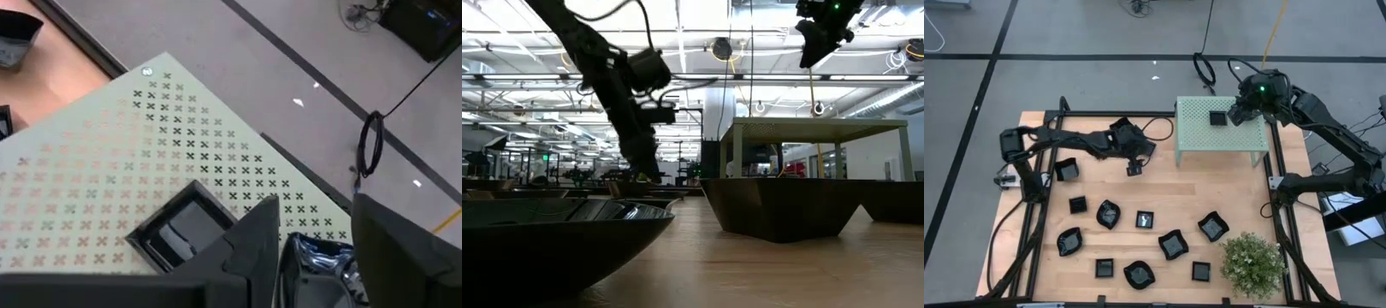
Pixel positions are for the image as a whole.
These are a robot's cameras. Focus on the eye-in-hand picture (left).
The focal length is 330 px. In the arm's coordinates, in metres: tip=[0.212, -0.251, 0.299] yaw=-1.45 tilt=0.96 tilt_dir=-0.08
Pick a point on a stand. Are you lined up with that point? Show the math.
Stand: pixel (180, 225)
Where the gripper would land, going straight down: (237, 288)
Offset right in the picture ≈ -0.045 m
Offset up in the picture ≈ 0.037 m
Picture right, in the arm's axes = (cos(yaw), sin(yaw)) = (cos(-1.45), sin(-1.45)) = (0.121, -0.993)
Picture up, in the arm's axes = (-sin(yaw), cos(yaw)) = (0.993, 0.121)
Move = offset right × picture right + offset up × picture up = -0.045 × (0.121, -0.993) + 0.037 × (0.993, 0.121) = (0.031, 0.049) m
Target = tip + move = (0.212, -0.251) + (0.031, 0.049) = (0.243, -0.202) m
Distance to move = √(0.031² + 0.049²) = 0.058 m
Lined up (within 0.02 m)? 0.058 ≥ 0.02, so no
